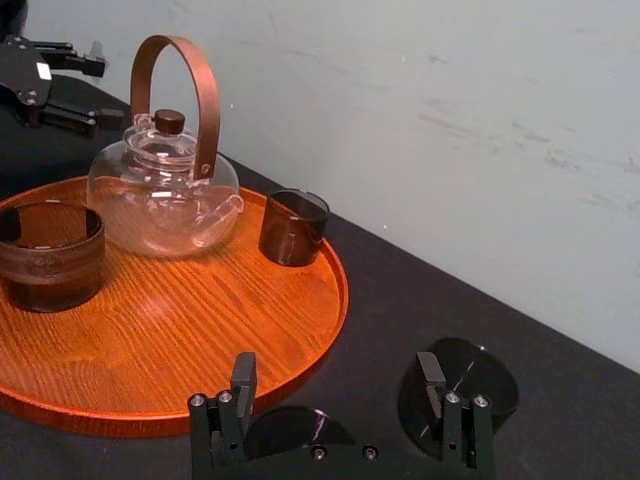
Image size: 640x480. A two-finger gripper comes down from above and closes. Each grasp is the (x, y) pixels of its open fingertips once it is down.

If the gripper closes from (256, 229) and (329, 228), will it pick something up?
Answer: Yes

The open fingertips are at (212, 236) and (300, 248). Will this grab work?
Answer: No

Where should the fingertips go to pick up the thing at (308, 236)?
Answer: [[253, 216], [332, 237]]

